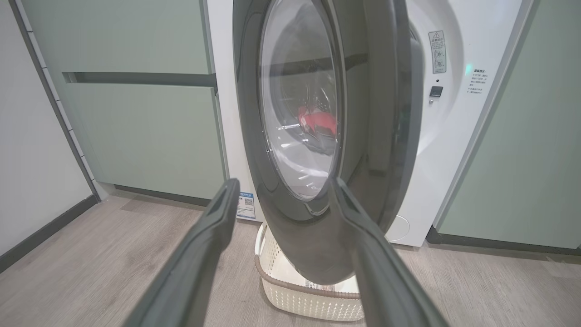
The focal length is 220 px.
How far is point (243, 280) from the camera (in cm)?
63.7
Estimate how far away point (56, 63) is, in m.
0.649
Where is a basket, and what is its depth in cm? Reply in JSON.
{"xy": [329, 302], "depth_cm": 47.0}
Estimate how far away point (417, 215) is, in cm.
64.5
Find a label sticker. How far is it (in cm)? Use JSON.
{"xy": [436, 35], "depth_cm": 44.0}
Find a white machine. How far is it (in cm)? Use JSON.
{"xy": [466, 31], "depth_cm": 41.0}
